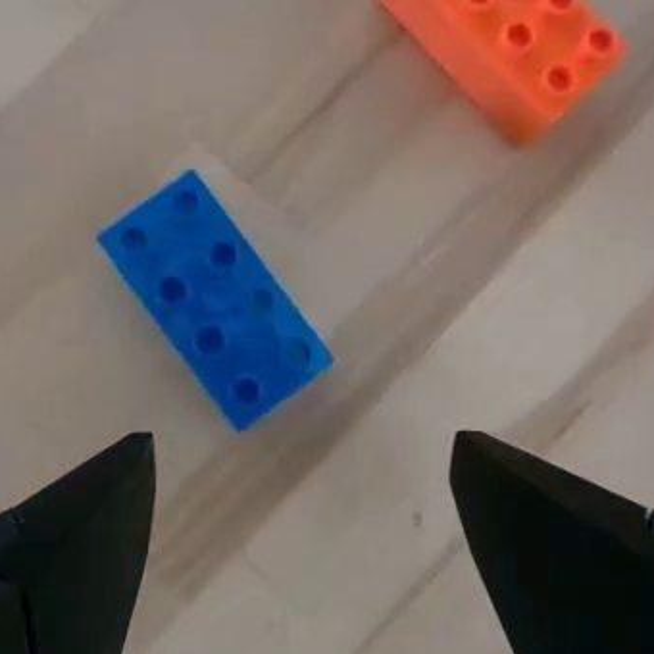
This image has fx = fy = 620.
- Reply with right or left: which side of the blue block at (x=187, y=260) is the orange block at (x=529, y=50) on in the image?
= right
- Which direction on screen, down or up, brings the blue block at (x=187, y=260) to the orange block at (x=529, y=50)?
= up
